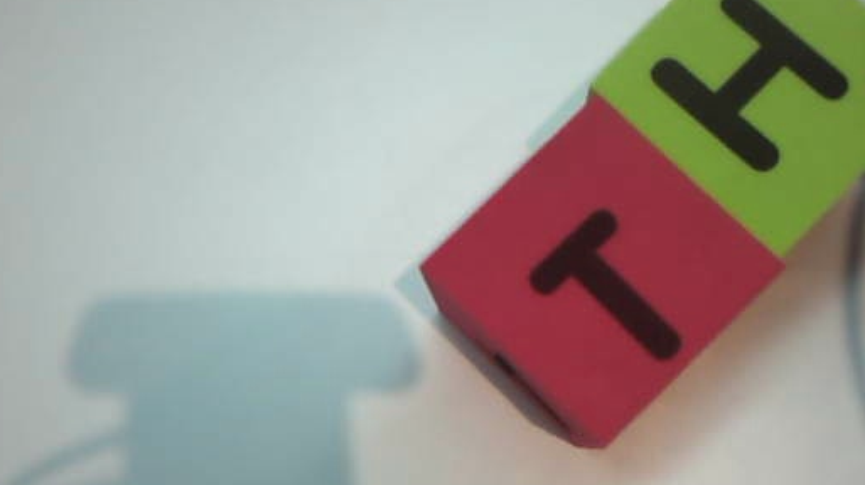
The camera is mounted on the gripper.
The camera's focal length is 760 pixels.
(1) Which vertical direction in the image is the lime green block at (827, 137) from the red block at (599, 270)? Answer up or down.
Solution: up
(2) Which direction, right or left, would a robot push the red block at (599, 270) to get it to the lime green block at (827, 137)?
Solution: right
(3) In terms of width, is the red block at (599, 270) larger than 3 inches?
Solution: nope
